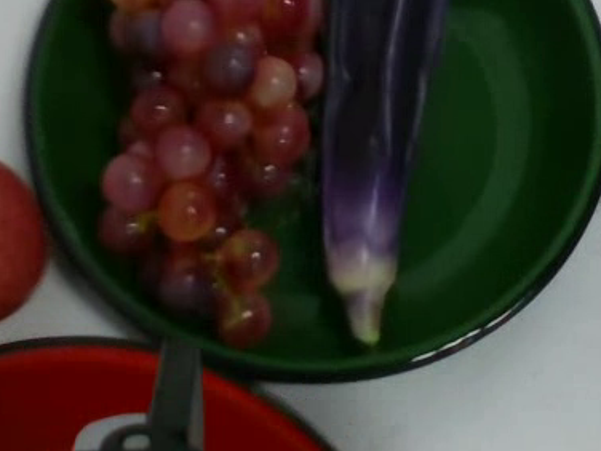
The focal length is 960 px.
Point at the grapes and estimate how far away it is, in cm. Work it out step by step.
Position in the image: (199, 103)
Edges: (127, 112), (308, 114)
Size in the image = √((308 - 127)² + (114 - 112)²) = 181 px
True size ≈ 6.6 cm
Distance = focal length · true size / size in the image = 960 · 6.6 / 181 = 35.0 cm
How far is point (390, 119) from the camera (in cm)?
34.3
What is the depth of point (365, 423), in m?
0.35
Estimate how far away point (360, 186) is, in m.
0.34
